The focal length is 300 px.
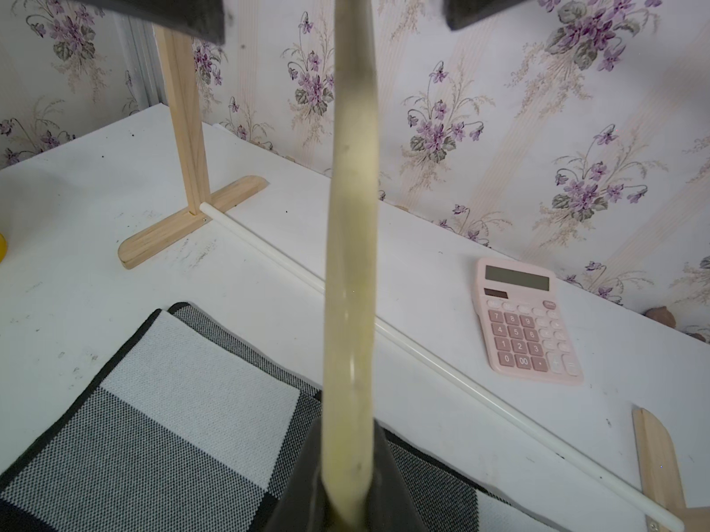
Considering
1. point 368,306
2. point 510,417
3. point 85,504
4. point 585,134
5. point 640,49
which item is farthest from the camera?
point 585,134

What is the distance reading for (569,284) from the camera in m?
0.504

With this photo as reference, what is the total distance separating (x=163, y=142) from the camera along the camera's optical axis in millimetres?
489

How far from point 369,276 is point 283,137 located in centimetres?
56.4

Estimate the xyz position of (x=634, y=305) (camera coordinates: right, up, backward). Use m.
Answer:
(0.471, -0.063, -0.532)

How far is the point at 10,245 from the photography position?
0.309 meters

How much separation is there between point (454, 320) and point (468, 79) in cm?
31.2

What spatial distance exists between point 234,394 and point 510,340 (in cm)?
31.8

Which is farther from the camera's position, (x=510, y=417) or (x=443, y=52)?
(x=443, y=52)

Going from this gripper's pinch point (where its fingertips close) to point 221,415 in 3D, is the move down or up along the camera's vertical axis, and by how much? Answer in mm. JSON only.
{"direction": "down", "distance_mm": 70}

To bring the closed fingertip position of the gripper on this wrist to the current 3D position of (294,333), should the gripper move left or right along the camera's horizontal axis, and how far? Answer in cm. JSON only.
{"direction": "left", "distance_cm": 6.3}

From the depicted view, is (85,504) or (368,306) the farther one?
(85,504)

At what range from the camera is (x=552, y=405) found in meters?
0.352

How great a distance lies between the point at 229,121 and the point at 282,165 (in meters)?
0.163

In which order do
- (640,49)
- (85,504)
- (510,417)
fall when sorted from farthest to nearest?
(640,49), (510,417), (85,504)

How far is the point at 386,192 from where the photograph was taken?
55.6 centimetres

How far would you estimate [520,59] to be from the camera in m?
0.397

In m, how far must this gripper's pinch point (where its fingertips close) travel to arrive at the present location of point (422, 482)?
0.214

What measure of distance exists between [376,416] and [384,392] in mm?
25

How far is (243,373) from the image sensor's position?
0.278 m

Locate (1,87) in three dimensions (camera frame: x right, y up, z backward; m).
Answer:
(-0.486, 0.228, -0.382)

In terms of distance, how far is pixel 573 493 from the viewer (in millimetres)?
295

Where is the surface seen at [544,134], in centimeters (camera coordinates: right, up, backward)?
(26.5, 17.3, -43.5)

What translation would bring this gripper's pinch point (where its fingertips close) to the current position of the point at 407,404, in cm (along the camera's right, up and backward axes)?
(5.7, -8.2, -21.4)

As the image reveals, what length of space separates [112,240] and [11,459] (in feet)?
0.712

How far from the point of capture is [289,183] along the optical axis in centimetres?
50.0

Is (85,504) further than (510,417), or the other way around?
(510,417)
